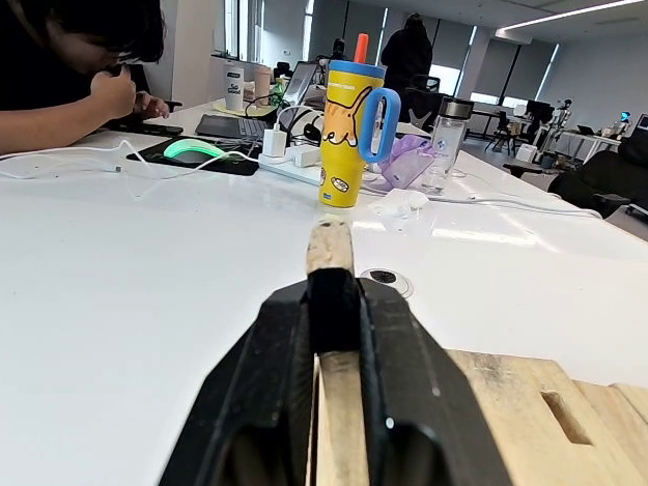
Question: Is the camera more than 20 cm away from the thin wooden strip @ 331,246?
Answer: No

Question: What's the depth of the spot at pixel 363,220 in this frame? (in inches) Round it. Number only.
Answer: 18

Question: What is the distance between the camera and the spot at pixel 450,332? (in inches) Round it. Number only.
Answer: 10

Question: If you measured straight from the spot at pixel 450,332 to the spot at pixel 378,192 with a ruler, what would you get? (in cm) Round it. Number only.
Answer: 37

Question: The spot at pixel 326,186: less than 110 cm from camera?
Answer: Yes

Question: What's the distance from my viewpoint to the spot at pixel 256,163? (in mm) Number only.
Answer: 621

